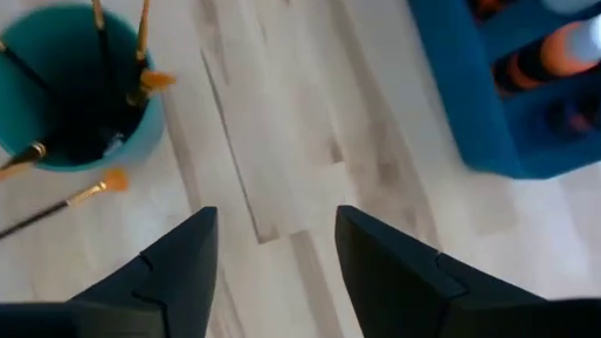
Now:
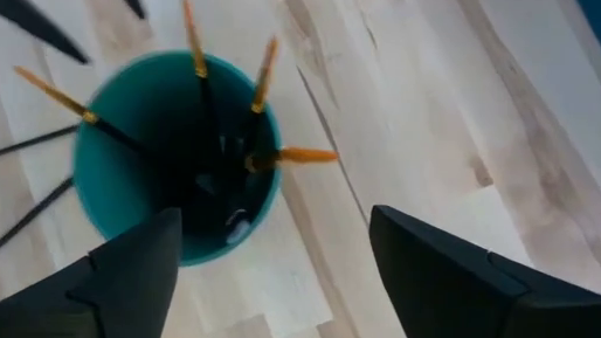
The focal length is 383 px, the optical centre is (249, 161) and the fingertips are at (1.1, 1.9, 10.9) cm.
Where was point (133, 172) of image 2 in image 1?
[35, 106]
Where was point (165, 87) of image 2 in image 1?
[71, 36]
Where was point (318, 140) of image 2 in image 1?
[211, 114]
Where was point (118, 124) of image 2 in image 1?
[25, 58]
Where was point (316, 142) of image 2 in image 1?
[209, 114]
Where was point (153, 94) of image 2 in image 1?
[60, 41]
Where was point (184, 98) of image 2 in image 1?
[88, 51]
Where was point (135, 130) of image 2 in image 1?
[40, 70]
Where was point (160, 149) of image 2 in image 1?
[63, 94]
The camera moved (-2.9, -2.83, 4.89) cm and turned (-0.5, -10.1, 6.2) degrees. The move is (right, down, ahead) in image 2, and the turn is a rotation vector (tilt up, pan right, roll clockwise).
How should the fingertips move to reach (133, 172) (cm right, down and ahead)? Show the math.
Same point in image 1: (35, 106)
Lens distortion: small
With the camera's turn undone = (35, 106) rotated by (0.5, 10.1, -6.2) degrees = (112, 125)
Parallax in y = 125 − 172 = -47 px
Pixels from centre = 125 − 161 = -36 px
Depth = (focal length × move down − pixels from centre × move ahead) ÷ parallax = (383 × (-2.83) − (-36) × 4.89) ÷ (-47) = (-1083.89 − (-176.04)) ÷ (-47) = -907.85 ÷ (-47) = 19.3 cm
Right of the camera = (x − centre x) × depth ÷ focal length = (133 − 249) × 19.3 ÷ 383 = -5.8 cm
Down from the camera = (y − centre y) × depth ÷ focal length = (172 − 161) × 19.3 ÷ 383 = 0.6 cm
Offset = (right, down, depth) − fingertips = (-5.8, 0.6, 19.3) − (1.1, 1.9, 10.9) = (-6.9, -1.3, 8.4) cm
Between the fingers? no
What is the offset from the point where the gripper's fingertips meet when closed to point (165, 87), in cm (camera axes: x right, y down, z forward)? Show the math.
Same point in image 1: (71, 36)
Lens distortion: small
With the camera's turn undone = (71, 36) rotated by (0.5, 10.1, -6.2) degrees = (136, 56)
Parallax in y = 56 − 87 = -31 px
Pixels from centre = 56 − 161 = -105 px
Depth = (focal length × move down − pixels from centre × move ahead) ÷ parallax = (383 × (-2.83) − (-105) × 4.89) ÷ (-31) = (-1083.89 − (-513.45)) ÷ (-31) = -570.44 ÷ (-31) = 18.4 cm
Right of the camera = (x − centre x) × depth ÷ focal length = (165 − 249) × 18.4 ÷ 383 = -4.0 cm
Down from the camera = (y − centre y) × depth ÷ focal length = (87 − 161) × 18.4 ÷ 383 = -3.6 cm
Offset = (right, down, depth) − fingertips = (-4.0, -3.6, 18.4) − (1.1, 1.9, 10.9) = (-5.1, -5.5, 7.5) cm
Between the fingers? no
